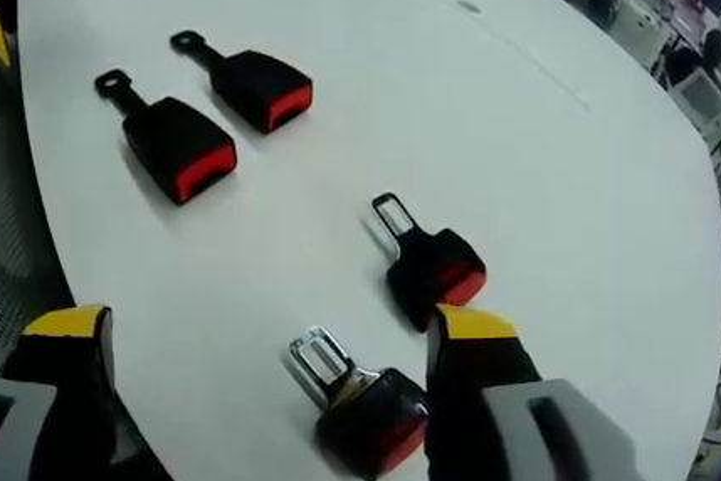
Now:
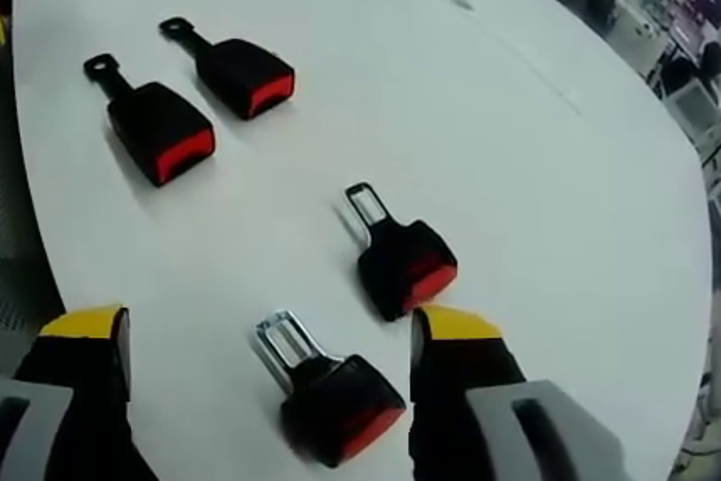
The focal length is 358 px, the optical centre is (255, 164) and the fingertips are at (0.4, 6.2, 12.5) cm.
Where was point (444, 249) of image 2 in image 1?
[473, 256]
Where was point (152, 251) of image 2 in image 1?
[176, 270]
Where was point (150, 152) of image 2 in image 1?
[170, 170]
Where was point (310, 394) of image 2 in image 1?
[345, 410]
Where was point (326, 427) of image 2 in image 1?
[363, 441]
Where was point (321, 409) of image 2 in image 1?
[358, 424]
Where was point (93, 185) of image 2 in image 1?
[111, 204]
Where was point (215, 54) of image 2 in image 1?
[229, 67]
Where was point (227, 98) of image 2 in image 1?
[245, 111]
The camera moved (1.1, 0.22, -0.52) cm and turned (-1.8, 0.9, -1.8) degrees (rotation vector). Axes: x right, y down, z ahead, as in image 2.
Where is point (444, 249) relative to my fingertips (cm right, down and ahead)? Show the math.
Same point in image 1: (473, 256)
Lens distortion: too large to triangulate
Depth: about 18.7 cm
Right of the camera: about 11.3 cm
Down from the camera: about 5.1 cm
From the fingertips = (right, down, depth) - fingertips = (11.3, 5.1, 18.7) - (0.4, 6.2, 12.5) = (10.9, -1.1, 6.2) cm
If I closed now, would that point be between the fingertips? no
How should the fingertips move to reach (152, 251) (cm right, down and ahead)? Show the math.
Same point in image 1: (176, 270)
Lens distortion: too large to triangulate
Depth: about 20.1 cm
Right of the camera: about -6.1 cm
Down from the camera: about 5.1 cm
From the fingertips = (right, down, depth) - fingertips = (-6.1, 5.1, 20.1) - (0.4, 6.2, 12.5) = (-6.5, -1.1, 7.6) cm
If I closed now, would that point be between the fingertips? no
